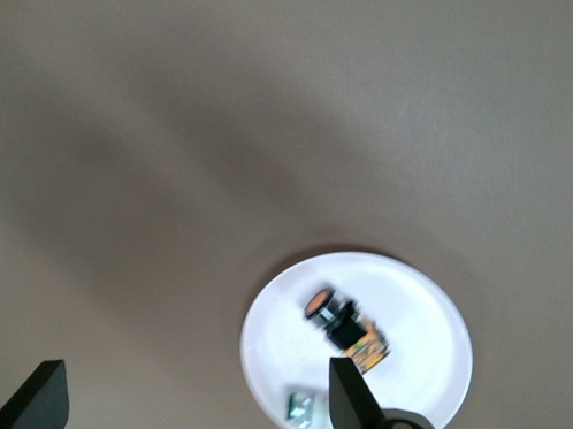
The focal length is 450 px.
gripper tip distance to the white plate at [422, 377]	0.285 m.
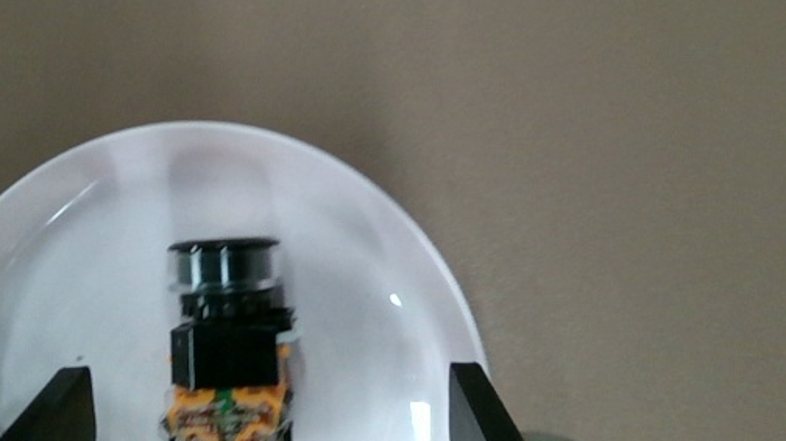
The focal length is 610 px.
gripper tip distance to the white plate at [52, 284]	0.087 m.
